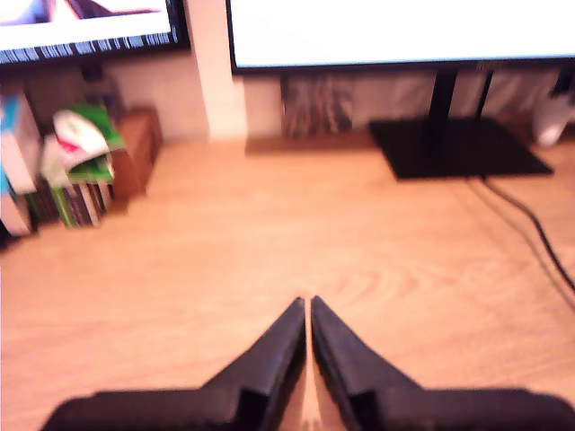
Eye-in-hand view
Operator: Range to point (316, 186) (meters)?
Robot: 0.462 m.
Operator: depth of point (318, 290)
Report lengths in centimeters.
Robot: 32.3 cm.
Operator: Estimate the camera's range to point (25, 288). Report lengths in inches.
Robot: 13.0 in.
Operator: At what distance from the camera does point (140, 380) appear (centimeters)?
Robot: 26.0 cm.
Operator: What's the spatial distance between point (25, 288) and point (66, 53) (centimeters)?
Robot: 23.5 cm.
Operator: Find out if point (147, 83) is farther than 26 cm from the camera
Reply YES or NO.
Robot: YES.
